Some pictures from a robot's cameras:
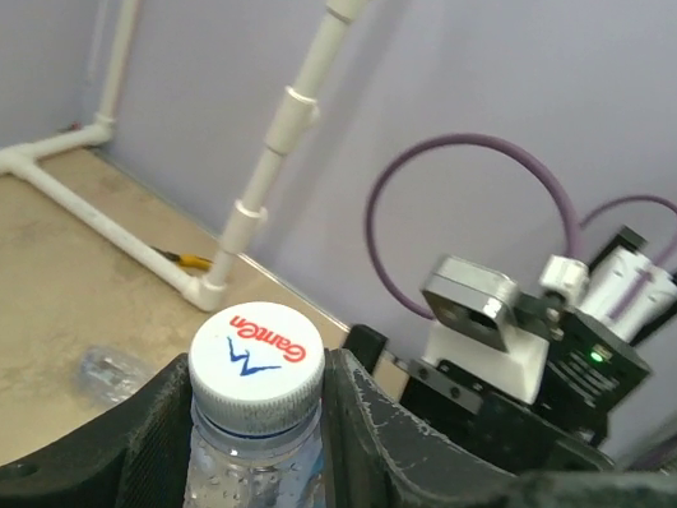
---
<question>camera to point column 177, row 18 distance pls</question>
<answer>80.9 cm</answer>
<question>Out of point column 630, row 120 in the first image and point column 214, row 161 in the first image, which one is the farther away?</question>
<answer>Point column 214, row 161 in the first image</answer>
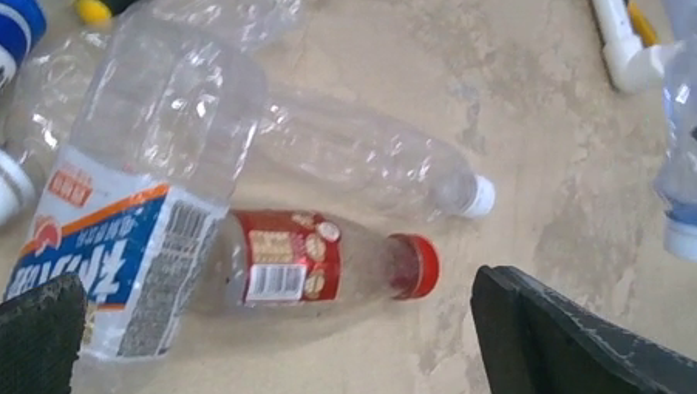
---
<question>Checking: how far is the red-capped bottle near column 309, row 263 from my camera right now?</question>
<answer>33.3 cm</answer>
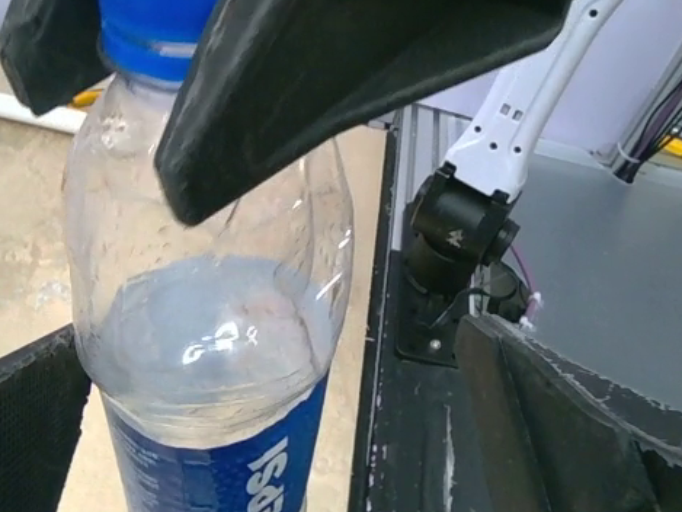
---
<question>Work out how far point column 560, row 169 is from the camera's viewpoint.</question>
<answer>81.9 cm</answer>
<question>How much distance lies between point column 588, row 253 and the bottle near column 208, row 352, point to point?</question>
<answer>68.6 cm</answer>
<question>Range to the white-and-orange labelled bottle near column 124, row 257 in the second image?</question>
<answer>25.4 cm</answer>
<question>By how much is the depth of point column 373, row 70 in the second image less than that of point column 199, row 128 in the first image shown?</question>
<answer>40.9 cm</answer>
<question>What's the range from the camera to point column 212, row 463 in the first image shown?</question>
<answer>13.0 cm</answer>
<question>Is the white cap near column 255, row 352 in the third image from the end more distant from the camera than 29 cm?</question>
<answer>No</answer>
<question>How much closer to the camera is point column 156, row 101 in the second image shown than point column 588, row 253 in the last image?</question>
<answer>45.5 cm</answer>
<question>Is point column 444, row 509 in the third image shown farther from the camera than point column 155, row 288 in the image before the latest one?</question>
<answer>Yes</answer>
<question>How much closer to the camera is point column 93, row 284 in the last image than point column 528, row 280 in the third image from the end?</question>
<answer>64.8 cm</answer>
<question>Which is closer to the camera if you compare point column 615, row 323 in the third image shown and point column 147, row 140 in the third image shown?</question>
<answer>Point column 147, row 140 in the third image shown</answer>
